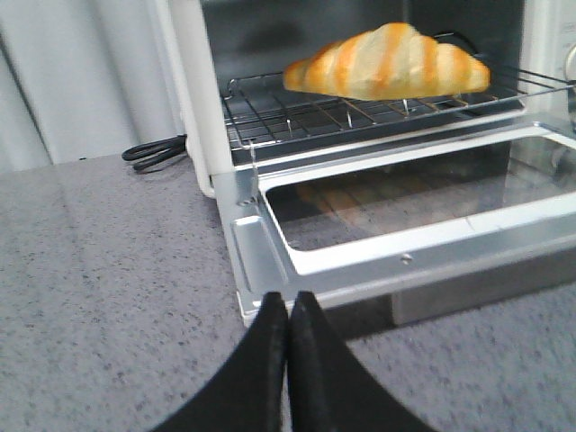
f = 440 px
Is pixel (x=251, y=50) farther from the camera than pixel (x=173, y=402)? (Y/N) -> Y
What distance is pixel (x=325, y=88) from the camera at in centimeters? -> 34.3 centimeters
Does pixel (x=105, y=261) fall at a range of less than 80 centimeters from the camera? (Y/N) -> Y
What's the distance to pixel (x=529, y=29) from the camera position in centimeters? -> 36.4 centimeters
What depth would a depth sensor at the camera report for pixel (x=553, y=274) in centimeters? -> 22.9 centimeters
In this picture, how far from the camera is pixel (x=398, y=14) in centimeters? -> 50.7 centimeters
